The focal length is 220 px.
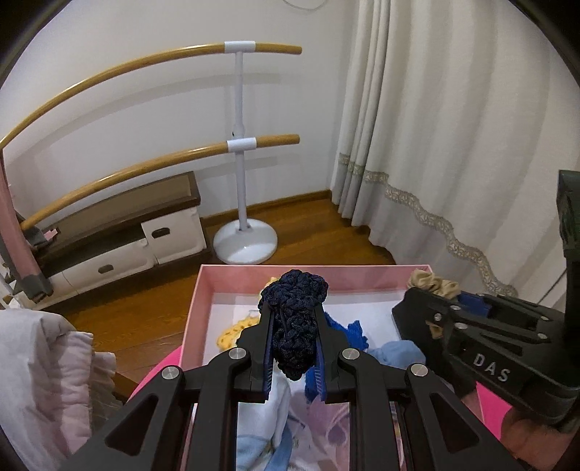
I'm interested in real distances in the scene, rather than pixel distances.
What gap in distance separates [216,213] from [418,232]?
1284 millimetres

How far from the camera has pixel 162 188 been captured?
3.675 feet

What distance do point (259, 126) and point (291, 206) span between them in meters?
0.736

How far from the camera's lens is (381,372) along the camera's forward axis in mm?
62

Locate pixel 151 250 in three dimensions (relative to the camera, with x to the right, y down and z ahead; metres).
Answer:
(-0.699, 0.044, 1.018)

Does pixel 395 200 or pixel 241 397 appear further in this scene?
pixel 395 200

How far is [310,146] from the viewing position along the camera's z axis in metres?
1.515

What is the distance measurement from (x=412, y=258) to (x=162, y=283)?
59.72 inches

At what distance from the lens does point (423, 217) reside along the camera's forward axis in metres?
1.029

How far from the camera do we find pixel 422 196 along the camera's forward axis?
100.7cm

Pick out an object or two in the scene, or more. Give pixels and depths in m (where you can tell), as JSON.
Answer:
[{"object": "pale pink quilt", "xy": [43, 380]}, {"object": "dark navy scrunchie", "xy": [294, 319], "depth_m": 0.098}, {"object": "long cream curtain", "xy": [452, 144], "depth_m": 0.726}, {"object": "white barre stand", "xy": [244, 246], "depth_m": 1.395}, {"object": "open pink box", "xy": [311, 271]}]

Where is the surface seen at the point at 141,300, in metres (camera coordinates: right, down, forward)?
(-0.884, 0.359, 1.142)

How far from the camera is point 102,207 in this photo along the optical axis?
0.987m

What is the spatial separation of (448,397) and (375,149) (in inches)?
52.13

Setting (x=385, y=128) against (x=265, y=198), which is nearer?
(x=385, y=128)

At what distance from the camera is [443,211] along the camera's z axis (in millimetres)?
913

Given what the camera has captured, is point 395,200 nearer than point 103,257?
No

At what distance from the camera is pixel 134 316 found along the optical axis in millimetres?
1062
